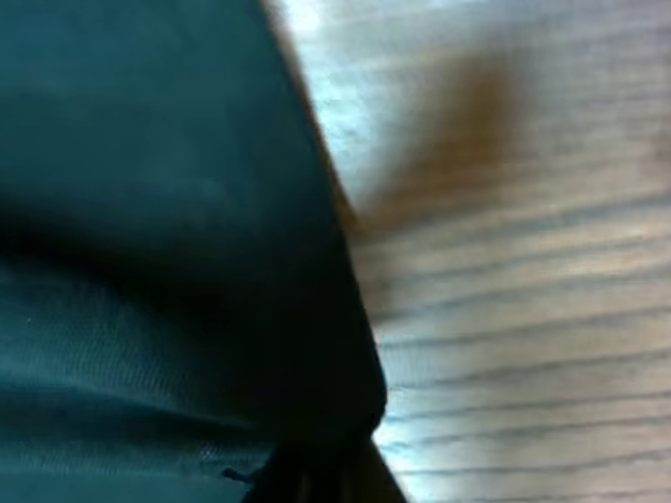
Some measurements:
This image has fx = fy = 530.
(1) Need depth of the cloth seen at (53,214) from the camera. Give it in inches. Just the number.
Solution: 5.4
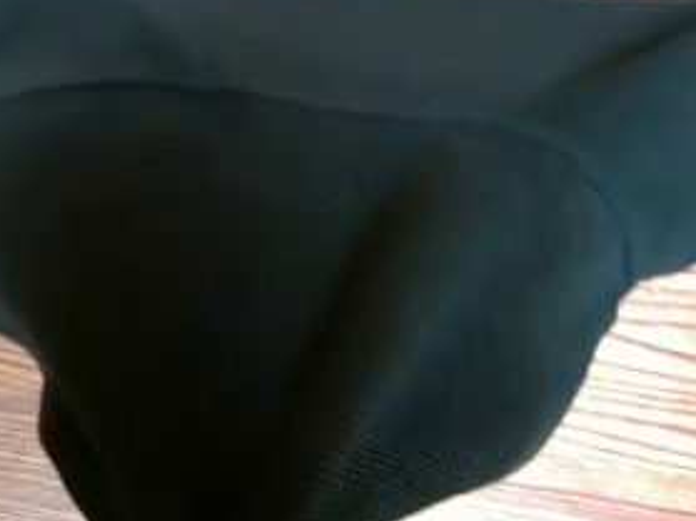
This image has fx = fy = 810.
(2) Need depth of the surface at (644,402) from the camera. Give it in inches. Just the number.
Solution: 14.7
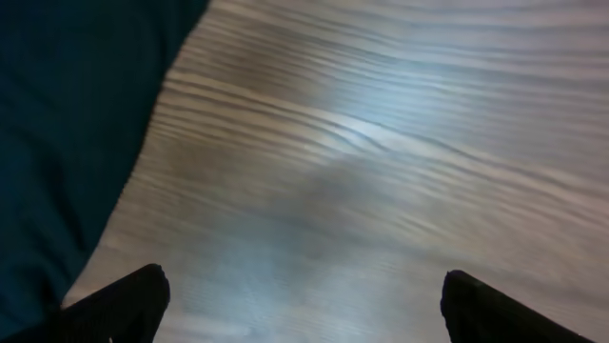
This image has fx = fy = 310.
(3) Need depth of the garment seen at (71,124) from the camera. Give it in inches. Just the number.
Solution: 7.1
